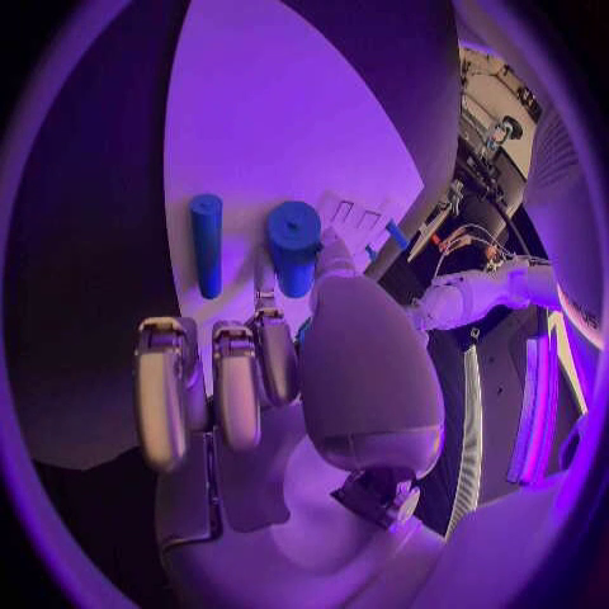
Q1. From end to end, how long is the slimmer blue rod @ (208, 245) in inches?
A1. I'd put the slimmer blue rod @ (208, 245) at 1.9 inches.

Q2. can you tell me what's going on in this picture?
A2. a robot hand with chunky metallic fingers is reaching toward a pale table with blue cylinders on it, with another robot arm and some equipment off to the right.

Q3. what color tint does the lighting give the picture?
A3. a strong purple tint

